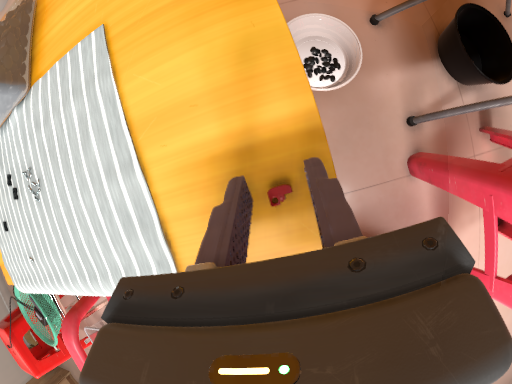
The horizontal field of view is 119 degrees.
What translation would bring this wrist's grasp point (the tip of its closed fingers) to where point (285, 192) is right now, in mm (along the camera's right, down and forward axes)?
(6, 7, 11)

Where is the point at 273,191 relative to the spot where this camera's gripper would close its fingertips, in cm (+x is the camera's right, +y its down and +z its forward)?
(-0.2, 0.6, 1.2)

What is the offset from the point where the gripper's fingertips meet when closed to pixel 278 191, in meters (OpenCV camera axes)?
(0.002, 0.006, 0.011)

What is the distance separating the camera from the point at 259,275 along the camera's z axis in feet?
0.207

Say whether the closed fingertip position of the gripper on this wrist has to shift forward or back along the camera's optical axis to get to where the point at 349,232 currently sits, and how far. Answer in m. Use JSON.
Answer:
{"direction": "back", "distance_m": 0.070}

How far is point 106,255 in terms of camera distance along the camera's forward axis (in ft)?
0.663

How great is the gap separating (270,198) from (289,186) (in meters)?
0.015

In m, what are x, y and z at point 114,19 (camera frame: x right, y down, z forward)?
(-0.134, -0.163, 0.165)

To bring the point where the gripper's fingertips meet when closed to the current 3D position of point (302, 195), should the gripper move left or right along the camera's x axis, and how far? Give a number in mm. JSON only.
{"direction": "right", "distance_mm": 18}

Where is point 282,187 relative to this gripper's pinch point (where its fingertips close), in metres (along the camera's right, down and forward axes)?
(0.004, 0.004, 0.010)

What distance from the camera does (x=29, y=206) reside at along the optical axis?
22.0 centimetres

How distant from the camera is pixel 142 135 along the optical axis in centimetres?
17.7

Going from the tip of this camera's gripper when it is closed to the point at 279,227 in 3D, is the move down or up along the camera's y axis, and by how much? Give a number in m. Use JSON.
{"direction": "down", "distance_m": 0.032}

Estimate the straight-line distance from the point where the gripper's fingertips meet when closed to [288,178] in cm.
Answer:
1.5

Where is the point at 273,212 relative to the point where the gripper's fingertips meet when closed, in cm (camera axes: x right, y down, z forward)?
(-0.1, 2.1, 1.8)

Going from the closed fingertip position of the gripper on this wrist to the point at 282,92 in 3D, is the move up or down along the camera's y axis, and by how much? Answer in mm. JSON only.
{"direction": "up", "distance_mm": 60}

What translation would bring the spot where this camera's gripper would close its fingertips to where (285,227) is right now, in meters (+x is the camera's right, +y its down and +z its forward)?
(0.007, 0.032, 0.018)

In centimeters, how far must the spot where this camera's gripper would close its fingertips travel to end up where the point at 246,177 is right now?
2.6
